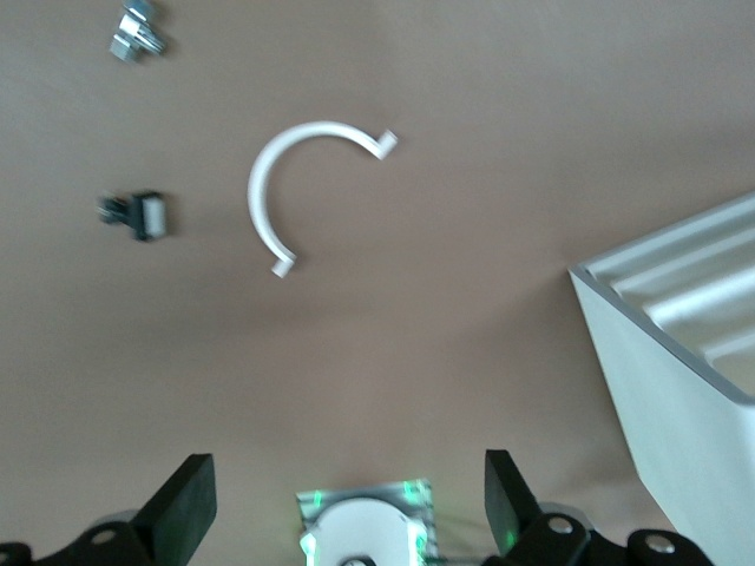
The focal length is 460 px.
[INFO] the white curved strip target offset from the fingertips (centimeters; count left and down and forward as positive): 6, -20, 32
